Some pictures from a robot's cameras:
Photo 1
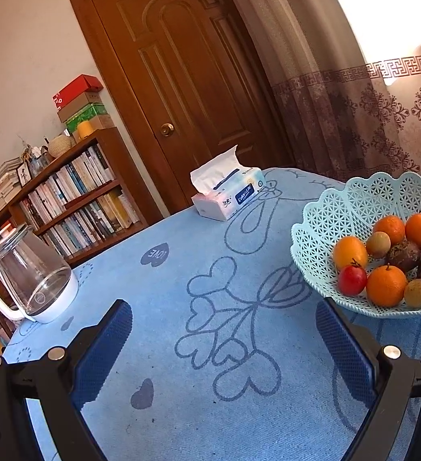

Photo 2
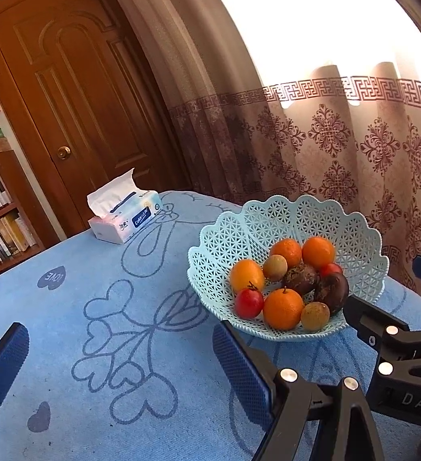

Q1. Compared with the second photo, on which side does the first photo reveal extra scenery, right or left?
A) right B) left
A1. B)

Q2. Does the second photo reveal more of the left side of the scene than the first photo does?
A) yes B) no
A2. B)

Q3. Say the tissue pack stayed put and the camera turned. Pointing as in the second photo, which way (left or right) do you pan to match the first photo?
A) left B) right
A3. A)

